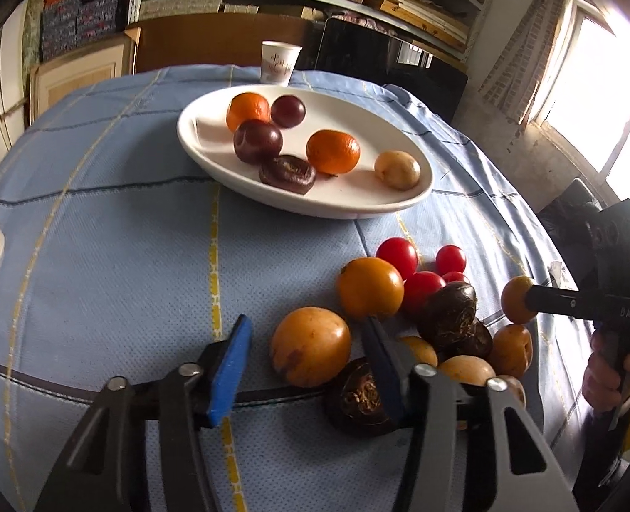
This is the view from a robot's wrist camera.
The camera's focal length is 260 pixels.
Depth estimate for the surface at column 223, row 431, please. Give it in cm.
9.4

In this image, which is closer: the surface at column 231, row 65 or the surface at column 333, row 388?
surface at column 333, row 388

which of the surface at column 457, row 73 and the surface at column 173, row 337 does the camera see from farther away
surface at column 457, row 73

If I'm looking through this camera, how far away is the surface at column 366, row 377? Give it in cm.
11.1

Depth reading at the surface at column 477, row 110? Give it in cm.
118.2

